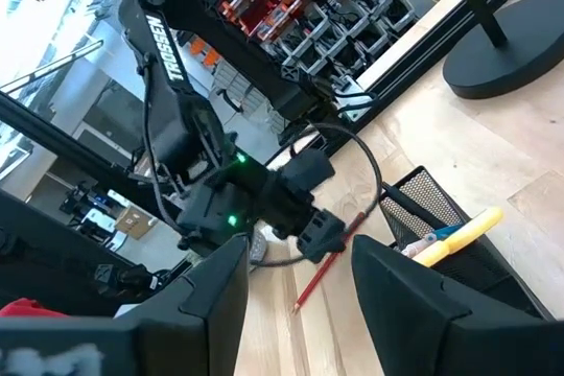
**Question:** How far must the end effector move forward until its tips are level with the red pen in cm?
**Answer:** Roughly 34.4 cm

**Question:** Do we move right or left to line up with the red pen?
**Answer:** Right

